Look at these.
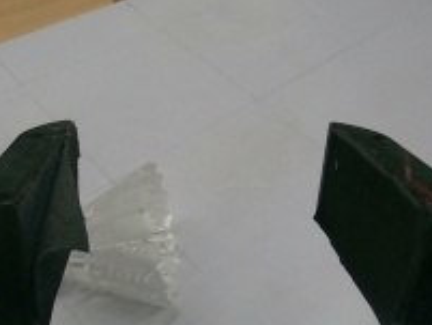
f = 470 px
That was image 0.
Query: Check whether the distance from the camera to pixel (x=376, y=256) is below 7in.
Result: Yes.
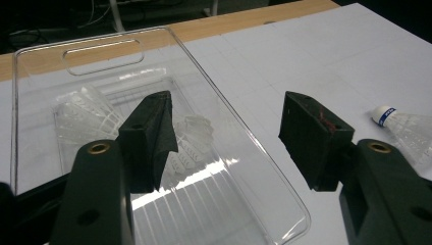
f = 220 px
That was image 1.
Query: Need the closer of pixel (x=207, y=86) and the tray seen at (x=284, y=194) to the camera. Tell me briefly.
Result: the tray seen at (x=284, y=194)
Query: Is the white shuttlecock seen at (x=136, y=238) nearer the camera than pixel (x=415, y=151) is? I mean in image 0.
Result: Yes.
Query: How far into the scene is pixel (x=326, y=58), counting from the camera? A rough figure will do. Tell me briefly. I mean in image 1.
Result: 16in from the camera.
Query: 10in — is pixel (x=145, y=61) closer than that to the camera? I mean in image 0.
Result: No.
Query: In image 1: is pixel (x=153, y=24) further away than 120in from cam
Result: No.
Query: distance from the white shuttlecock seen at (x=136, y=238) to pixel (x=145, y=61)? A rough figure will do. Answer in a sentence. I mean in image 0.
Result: The distance is about 8in.
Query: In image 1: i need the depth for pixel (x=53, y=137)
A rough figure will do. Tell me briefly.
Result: Estimated at 10in.
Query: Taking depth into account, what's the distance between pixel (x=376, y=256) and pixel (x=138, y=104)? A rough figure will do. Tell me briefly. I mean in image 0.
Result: Close to 9in.
